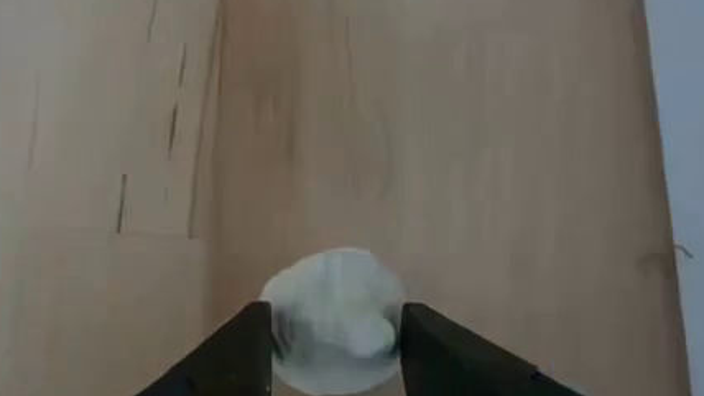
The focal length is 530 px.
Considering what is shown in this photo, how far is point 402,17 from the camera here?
14.4 centimetres

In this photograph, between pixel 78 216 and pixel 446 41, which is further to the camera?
pixel 446 41

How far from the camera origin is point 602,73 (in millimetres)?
151

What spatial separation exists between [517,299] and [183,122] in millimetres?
93

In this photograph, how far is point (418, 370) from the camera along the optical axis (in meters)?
0.095

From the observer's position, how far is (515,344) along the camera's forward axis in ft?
0.436

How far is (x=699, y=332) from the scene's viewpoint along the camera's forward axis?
139mm

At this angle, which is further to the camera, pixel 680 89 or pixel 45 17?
pixel 680 89

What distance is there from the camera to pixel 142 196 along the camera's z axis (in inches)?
4.83

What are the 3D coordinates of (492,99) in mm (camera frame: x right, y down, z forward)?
(36, -25, 144)

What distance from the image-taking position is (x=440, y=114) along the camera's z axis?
0.141 metres

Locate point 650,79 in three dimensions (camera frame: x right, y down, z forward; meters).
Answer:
(0.079, -0.031, 0.154)

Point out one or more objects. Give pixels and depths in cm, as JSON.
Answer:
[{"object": "whitish garlic bulb", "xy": [333, 319], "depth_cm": 11.0}]

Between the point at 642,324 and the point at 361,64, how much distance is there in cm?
9.7

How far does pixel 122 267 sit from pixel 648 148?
0.138 m

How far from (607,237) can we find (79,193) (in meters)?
0.132

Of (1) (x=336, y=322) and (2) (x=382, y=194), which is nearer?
(1) (x=336, y=322)

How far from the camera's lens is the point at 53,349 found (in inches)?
4.42
